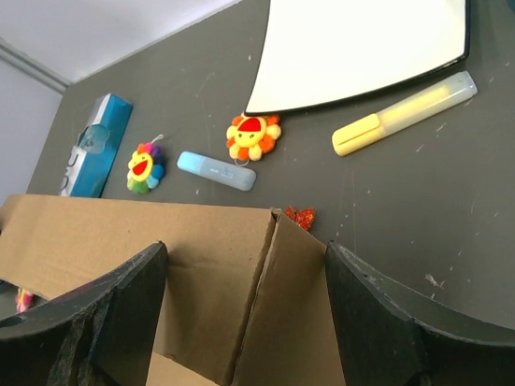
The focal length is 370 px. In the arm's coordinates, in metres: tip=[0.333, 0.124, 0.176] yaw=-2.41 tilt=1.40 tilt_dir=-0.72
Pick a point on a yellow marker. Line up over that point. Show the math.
Yellow marker: at (447, 93)
Going straight down, the gripper lands at: (247, 251)
Error right in the picture ≈ 0.087 m
Error up in the picture ≈ 0.155 m
Picture right, in the arm's axes = (cos(yaw), sin(yaw)) = (cos(-2.41), sin(-2.41)) = (-0.744, -0.668)
Picture up, in the arm's axes = (-sin(yaw), cos(yaw)) = (0.668, -0.744)
Move = error right × picture right + error up × picture up = 0.087 × (-0.744, -0.668) + 0.155 × (0.668, -0.744) = (0.039, -0.173) m
Target = tip + move = (0.333, 0.124) + (0.039, -0.173) = (0.372, -0.049) m
Length of the move = √(0.039² + (-0.173)²) = 0.177 m
Lined up before moving (within 0.02 m)? 0.177 ≥ 0.02, so no
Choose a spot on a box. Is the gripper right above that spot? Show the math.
Box: at (245, 318)
Going straight down, the gripper lands at: (247, 251)
Error right in the picture ≈ 0.010 m
Error up in the picture ≈ -0.029 m
Picture right, in the arm's axes = (cos(yaw), sin(yaw)) = (cos(-2.41), sin(-2.41)) = (-0.744, -0.668)
Picture up, in the arm's axes = (-sin(yaw), cos(yaw)) = (0.668, -0.744)
Move = error right × picture right + error up × picture up = 0.010 × (-0.744, -0.668) + (-0.029) × (0.668, -0.744) = (-0.027, 0.015) m
Target = tip + move = (0.333, 0.124) + (-0.027, 0.015) = (0.306, 0.139) m
Length of the move = √((-0.027)² + 0.015²) = 0.031 m
Lined up (within 0.02 m)? 0.031 ≥ 0.02, so no
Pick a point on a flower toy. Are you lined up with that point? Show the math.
Flower toy: at (251, 135)
Going straight down, the gripper lands at: (247, 251)
Error right in the picture ≈ -0.095 m
Error up in the picture ≈ 0.191 m
Picture right, in the arm's axes = (cos(yaw), sin(yaw)) = (cos(-2.41), sin(-2.41)) = (-0.744, -0.668)
Picture up, in the arm's axes = (-sin(yaw), cos(yaw)) = (0.668, -0.744)
Move = error right × picture right + error up × picture up = -0.095 × (-0.744, -0.668) + 0.191 × (0.668, -0.744) = (0.198, -0.079) m
Target = tip + move = (0.333, 0.124) + (0.198, -0.079) = (0.531, 0.045) m
Length of the move = √(0.198² + (-0.079)²) = 0.213 m
Lined up (within 0.02 m)? 0.213 ≥ 0.02, so no
